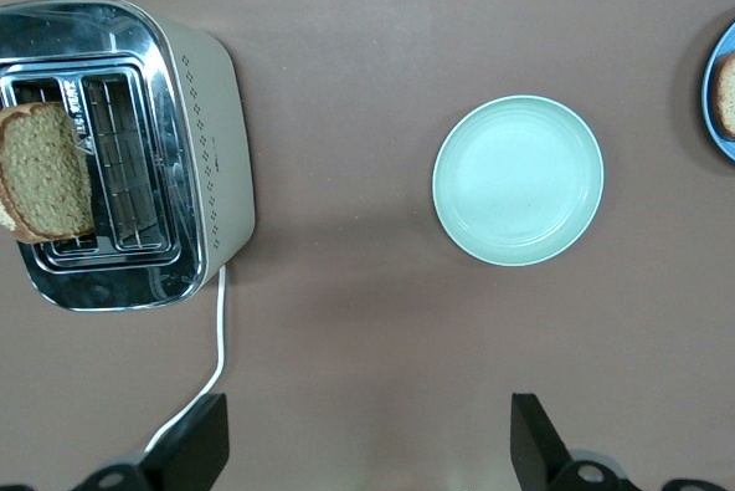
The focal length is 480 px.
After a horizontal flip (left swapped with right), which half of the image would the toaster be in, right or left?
right

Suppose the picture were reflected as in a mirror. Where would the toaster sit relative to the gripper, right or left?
right

